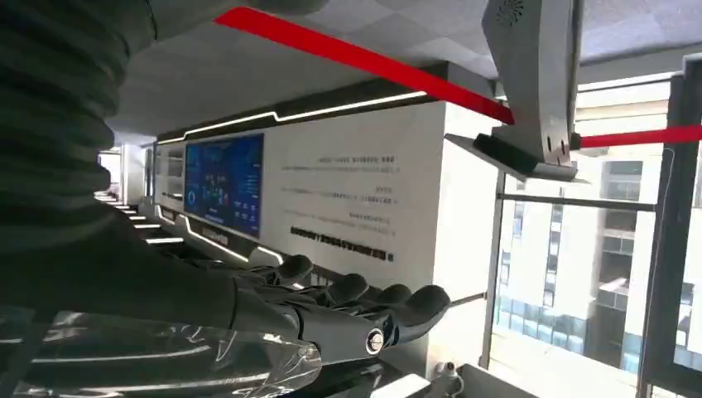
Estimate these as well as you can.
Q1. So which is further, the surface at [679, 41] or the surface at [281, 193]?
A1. the surface at [281, 193]

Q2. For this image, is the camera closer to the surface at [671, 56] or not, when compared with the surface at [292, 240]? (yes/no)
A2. yes

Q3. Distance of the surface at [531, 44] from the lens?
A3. 3.6 feet

